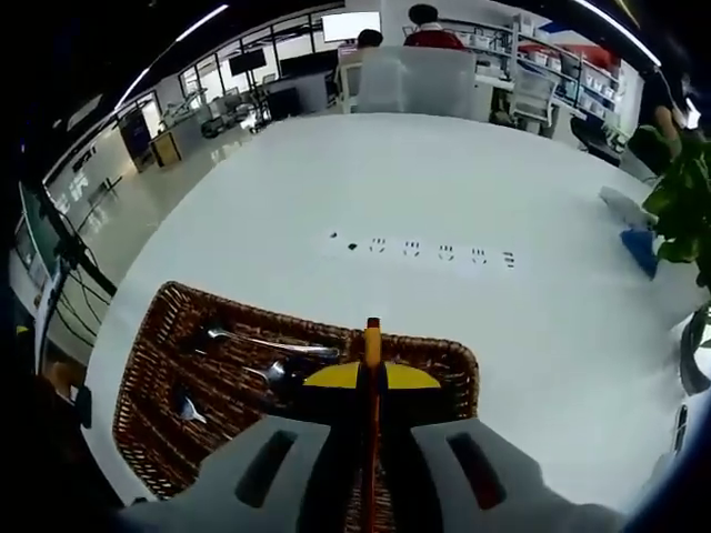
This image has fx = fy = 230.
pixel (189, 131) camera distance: 299.5 cm
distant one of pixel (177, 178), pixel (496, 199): Pixel (177, 178)
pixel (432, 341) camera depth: 15.8 cm
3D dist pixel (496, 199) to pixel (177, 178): 411.1 cm
